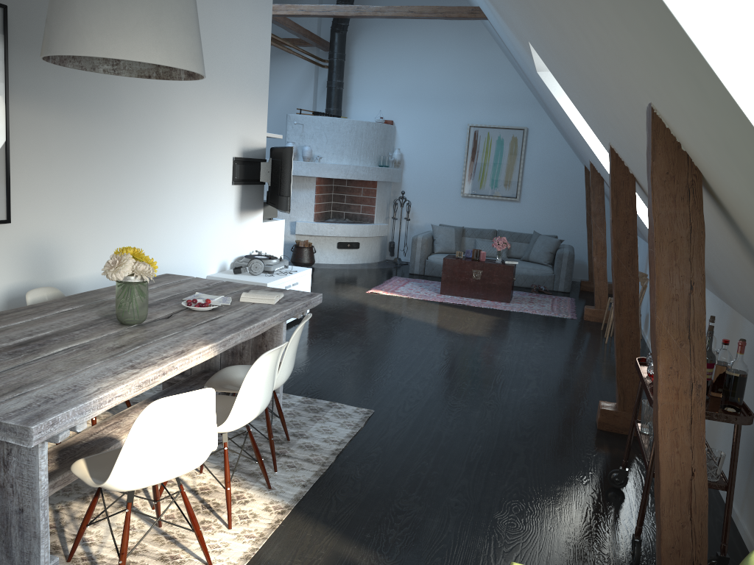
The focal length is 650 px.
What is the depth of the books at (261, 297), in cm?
385.5
